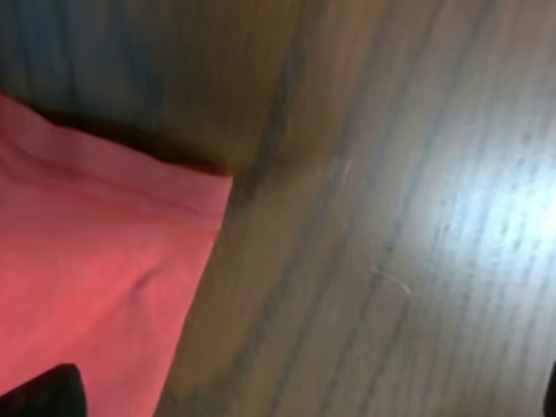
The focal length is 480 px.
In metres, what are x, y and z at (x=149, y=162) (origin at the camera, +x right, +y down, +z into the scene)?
(-0.040, -0.014, 0.155)

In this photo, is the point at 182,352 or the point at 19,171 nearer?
the point at 19,171

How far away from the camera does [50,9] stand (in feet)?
0.485

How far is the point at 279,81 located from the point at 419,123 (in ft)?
0.154

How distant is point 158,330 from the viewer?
0.177 meters

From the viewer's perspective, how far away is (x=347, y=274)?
172mm

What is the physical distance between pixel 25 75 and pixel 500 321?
0.606 feet

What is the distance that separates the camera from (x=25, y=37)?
5.93 inches

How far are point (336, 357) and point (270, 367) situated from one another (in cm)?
2.6

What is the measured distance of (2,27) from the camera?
5.91 inches

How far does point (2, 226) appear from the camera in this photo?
0.170 metres

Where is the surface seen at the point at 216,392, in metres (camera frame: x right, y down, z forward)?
(-0.025, 0.074, 0.190)

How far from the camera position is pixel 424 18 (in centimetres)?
14.4

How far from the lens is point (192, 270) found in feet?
0.546

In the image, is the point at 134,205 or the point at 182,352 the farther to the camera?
the point at 182,352

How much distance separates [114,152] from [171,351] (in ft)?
0.253

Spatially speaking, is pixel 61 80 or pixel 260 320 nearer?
pixel 61 80

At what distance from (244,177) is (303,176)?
2.0 centimetres

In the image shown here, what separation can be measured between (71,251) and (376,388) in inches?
4.97

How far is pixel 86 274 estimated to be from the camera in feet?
0.570

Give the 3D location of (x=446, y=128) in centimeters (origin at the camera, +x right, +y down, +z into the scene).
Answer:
(5.5, -2.6, 15.4)
